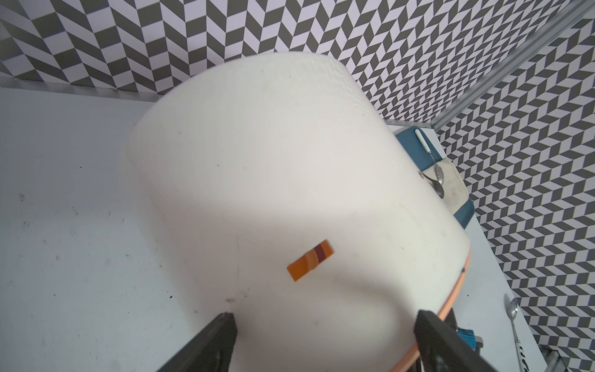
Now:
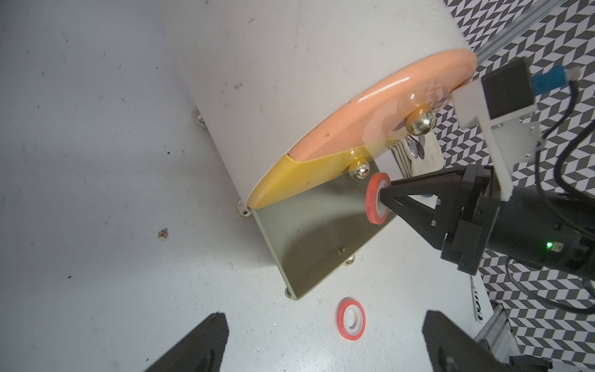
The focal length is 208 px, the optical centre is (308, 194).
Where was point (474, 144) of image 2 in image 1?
[504, 170]
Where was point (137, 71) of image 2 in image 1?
[137, 217]
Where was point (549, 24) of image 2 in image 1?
[584, 33]
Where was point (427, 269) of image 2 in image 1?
hidden
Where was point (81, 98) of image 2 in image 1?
[90, 269]
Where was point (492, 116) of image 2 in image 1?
moved
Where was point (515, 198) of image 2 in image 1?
moved
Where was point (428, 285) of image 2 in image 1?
hidden
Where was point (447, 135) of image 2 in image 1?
[471, 160]
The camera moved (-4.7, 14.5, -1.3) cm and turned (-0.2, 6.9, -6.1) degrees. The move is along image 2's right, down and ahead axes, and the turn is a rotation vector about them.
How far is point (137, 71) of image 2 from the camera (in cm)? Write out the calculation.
Same point in image 1: (137, 217)
Lens distortion: small, but non-square pixels can throw off triangulation
Depth ≈ 25.7 cm
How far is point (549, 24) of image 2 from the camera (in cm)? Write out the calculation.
Same point in image 1: (584, 33)
Lens distortion: small, but non-square pixels can throw off triangulation
Depth ≈ 55.0 cm
